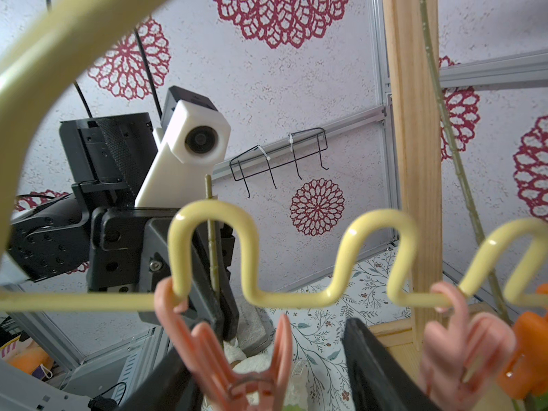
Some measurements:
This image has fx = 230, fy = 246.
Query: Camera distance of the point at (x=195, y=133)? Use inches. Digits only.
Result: 5.6
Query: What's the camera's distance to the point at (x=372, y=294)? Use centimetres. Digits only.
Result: 57.1
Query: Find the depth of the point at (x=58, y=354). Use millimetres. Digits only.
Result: 637
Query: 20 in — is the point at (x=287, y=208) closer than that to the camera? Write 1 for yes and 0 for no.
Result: 0
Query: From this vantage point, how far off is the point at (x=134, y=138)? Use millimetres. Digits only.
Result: 184
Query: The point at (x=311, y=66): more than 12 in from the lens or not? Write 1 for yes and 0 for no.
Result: 1
